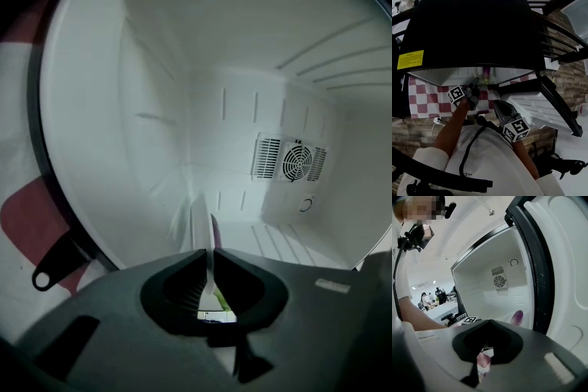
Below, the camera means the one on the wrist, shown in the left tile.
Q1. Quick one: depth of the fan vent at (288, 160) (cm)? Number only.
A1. 20.6

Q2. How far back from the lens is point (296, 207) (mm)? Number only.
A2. 270

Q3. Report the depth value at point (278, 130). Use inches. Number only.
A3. 7.2

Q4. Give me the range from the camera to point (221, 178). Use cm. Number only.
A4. 25.3

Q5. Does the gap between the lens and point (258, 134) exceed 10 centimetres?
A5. yes

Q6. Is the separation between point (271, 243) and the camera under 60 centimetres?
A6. yes

